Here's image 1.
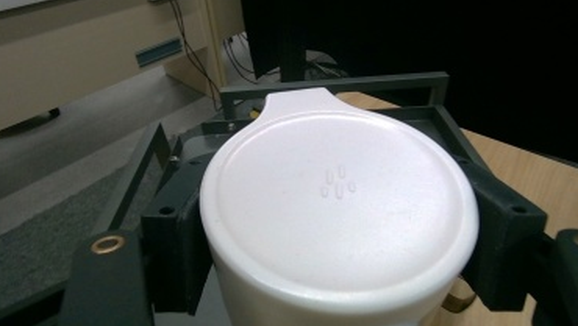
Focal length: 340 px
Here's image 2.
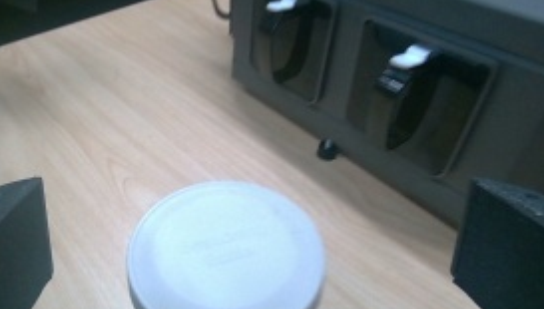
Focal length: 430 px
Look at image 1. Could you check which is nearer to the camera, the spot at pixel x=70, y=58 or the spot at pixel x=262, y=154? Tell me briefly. The spot at pixel x=262, y=154, I think.
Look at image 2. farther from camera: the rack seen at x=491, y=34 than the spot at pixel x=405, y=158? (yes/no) No
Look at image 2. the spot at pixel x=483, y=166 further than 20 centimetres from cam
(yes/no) Yes
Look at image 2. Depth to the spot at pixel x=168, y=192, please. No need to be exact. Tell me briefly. Depth: 33 centimetres.
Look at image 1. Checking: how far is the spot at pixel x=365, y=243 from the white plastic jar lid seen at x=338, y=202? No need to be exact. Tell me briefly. Around 1 centimetre, point to point.
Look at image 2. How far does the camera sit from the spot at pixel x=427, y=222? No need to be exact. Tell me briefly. Roughly 33 centimetres from the viewpoint.
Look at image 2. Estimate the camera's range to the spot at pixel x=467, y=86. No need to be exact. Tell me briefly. About 28 centimetres from the camera.
